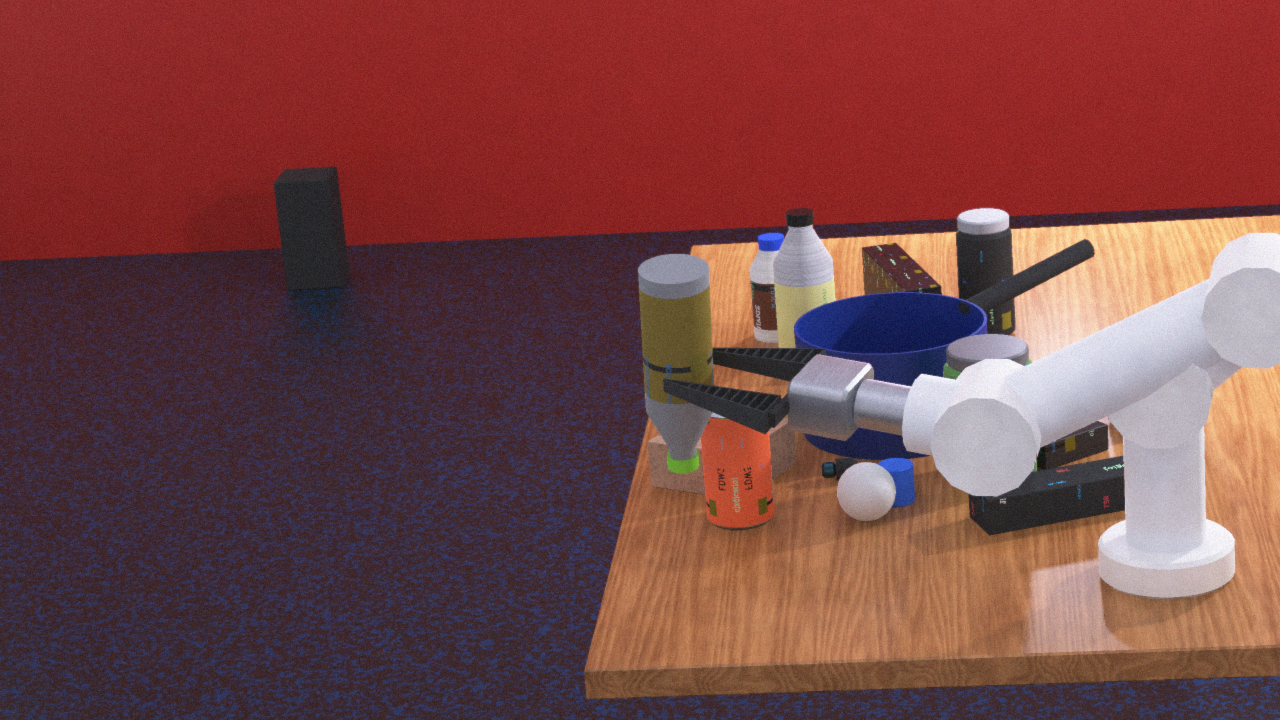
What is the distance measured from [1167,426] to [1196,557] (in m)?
0.13

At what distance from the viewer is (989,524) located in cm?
270.5

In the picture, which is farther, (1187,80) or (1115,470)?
(1187,80)

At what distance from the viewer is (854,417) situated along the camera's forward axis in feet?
8.37

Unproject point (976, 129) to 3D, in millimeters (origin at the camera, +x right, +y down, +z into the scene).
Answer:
(675, -462, 5739)

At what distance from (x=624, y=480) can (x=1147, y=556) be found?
209.7 cm

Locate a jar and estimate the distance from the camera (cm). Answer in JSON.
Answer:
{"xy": [986, 261], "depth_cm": 319.7}

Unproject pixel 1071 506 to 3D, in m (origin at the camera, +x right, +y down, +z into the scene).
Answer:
(0.411, 0.139, 2.723)

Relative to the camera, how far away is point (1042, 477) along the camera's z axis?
8.994 ft

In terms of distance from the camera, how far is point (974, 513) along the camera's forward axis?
8.986 feet

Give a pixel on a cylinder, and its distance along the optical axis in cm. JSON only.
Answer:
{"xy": [901, 479], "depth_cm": 278.4}

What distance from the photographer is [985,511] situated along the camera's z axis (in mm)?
2707

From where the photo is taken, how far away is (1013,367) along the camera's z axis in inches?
99.63

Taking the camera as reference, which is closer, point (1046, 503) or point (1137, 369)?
point (1137, 369)

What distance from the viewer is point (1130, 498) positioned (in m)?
2.56

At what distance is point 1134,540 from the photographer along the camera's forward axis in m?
2.56

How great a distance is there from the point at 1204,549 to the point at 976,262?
0.72 meters

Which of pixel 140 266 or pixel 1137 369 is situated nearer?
pixel 1137 369

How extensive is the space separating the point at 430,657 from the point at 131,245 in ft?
7.46
